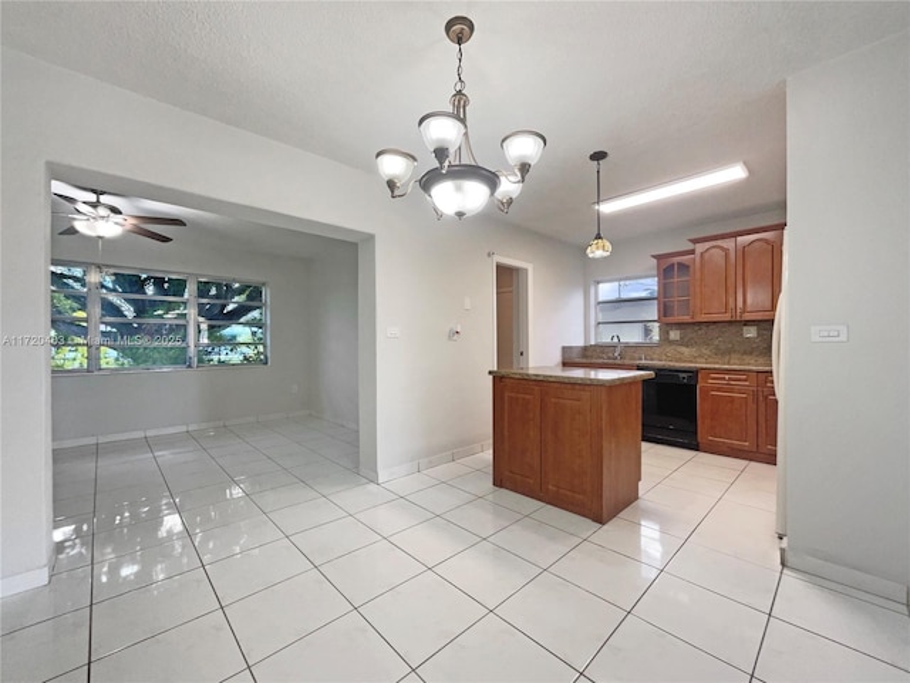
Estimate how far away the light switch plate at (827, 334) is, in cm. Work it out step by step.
Opposite edges: (810, 333), (848, 333)
True span: about 19.5 cm
Span in pixels = 848 - 810 = 38 px
Focal length: about 370 px
Distance from the camera = focal length * true span / span in pixels = 370 * 19.5 / 38 = 189.9 cm
